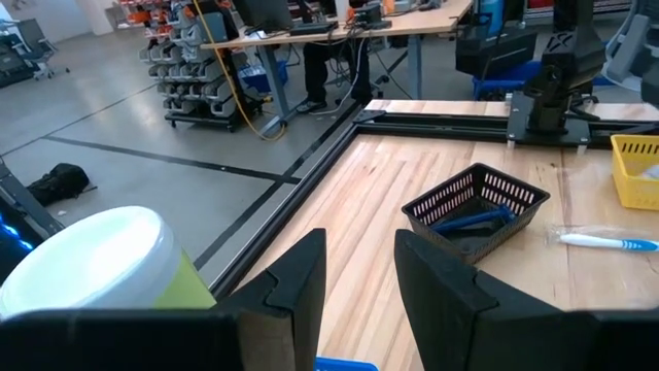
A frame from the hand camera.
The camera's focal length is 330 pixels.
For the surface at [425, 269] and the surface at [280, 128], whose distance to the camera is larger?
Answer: surface at [280, 128]
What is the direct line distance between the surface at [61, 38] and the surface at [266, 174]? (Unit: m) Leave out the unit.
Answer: 5.71
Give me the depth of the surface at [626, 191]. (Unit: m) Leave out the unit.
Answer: 0.43
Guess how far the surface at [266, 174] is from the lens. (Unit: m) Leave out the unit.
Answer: 2.45
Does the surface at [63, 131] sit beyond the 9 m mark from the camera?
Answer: no
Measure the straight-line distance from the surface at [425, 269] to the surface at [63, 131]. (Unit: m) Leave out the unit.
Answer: 5.21
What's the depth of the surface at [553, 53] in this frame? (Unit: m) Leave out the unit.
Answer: 0.50
